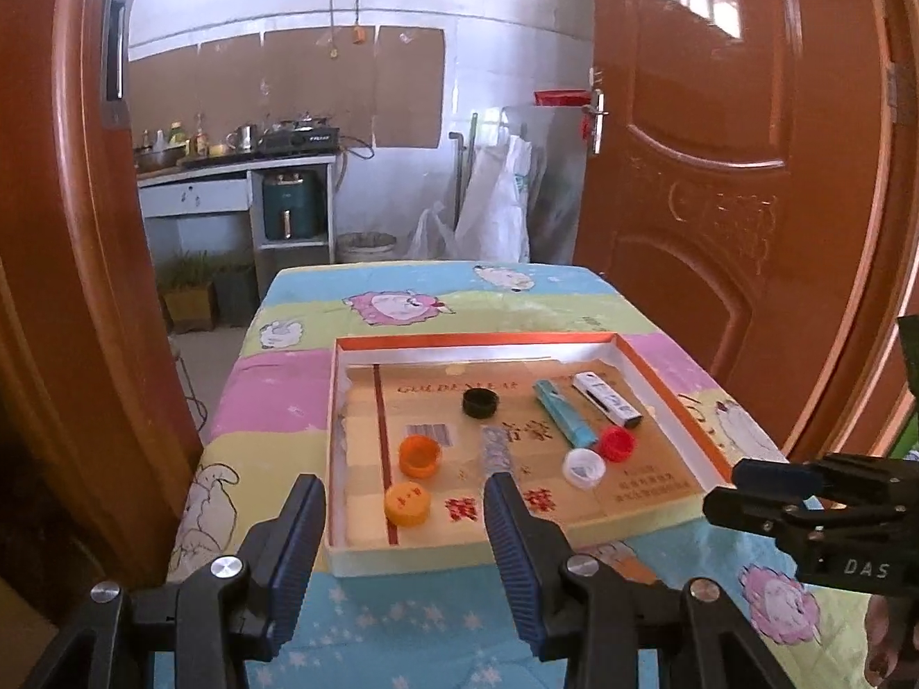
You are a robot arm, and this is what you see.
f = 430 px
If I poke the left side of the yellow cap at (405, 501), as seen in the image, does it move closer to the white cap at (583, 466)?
yes

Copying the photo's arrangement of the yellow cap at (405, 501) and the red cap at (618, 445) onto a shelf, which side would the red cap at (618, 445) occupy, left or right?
right

